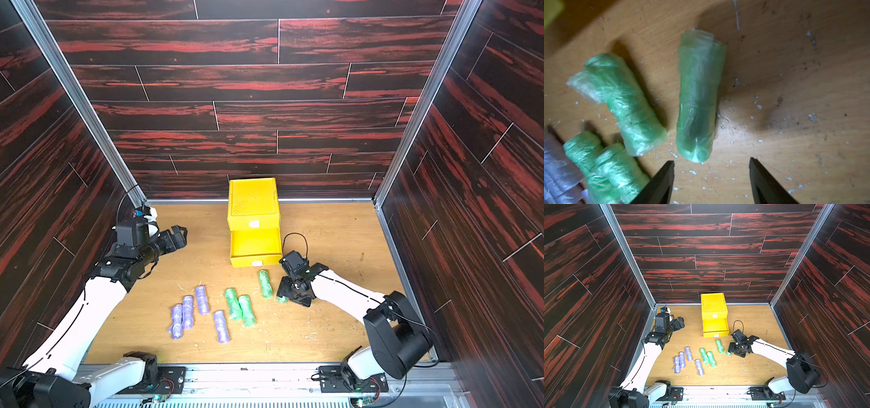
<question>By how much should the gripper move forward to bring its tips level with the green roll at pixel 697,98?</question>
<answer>0.020 metres</answer>
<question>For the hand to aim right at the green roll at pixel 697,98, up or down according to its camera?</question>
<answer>Up</answer>
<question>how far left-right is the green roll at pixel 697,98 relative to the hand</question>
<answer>0.010 metres left</answer>
